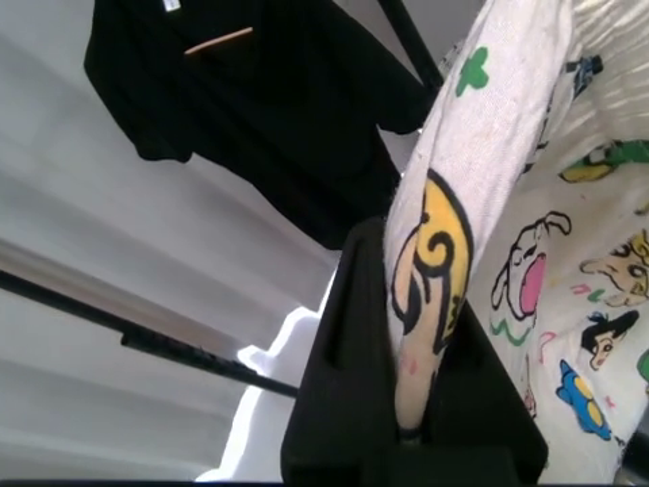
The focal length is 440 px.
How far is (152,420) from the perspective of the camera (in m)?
1.194

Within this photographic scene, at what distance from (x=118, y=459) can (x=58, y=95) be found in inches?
34.55

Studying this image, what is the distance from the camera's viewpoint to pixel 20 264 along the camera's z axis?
0.917 m

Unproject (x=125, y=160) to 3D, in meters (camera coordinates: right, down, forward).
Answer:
(-0.414, -0.173, 0.934)

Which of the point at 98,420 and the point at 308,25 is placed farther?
the point at 98,420

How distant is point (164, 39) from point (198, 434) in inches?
43.84

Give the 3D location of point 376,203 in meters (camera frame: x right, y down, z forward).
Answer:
(0.101, -0.078, 0.856)

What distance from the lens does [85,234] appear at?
0.951 metres

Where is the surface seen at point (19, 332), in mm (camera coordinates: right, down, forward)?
(-641, 187, 951)

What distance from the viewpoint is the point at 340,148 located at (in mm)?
727

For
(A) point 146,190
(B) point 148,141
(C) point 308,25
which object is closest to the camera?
(C) point 308,25

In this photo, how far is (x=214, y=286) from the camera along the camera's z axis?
3.799ft

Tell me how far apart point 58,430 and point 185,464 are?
0.393 meters

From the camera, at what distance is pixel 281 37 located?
57.9cm

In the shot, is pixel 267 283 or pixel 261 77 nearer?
pixel 261 77

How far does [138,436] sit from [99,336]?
0.311 meters

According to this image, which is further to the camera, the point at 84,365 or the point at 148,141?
the point at 84,365

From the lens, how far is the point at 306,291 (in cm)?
133.0

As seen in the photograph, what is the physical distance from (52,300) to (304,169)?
42.6 centimetres

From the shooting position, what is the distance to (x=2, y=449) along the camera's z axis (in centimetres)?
96.5

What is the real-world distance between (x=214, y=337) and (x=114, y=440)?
0.341 m

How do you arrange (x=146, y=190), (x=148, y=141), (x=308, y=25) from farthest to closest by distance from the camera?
(x=146, y=190), (x=148, y=141), (x=308, y=25)

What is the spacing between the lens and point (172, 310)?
1.127 metres
